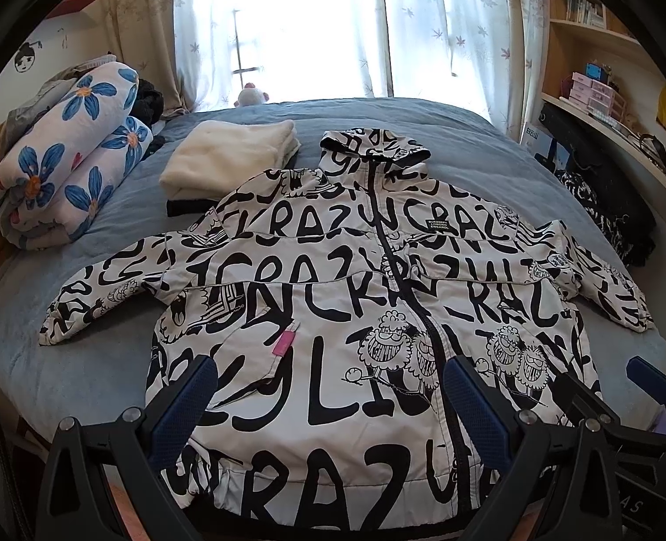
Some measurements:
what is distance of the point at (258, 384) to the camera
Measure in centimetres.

Looks like 25.7 centimetres.

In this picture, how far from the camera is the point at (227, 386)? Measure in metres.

It's about 0.257 metres away.

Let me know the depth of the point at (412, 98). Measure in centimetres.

The point at (412, 98) sits about 112.3 centimetres away.

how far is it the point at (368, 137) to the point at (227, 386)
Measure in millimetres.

Approximately 702 millimetres.

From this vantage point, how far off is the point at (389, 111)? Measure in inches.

It's about 38.3 inches away.

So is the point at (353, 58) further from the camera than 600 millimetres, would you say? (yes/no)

Yes

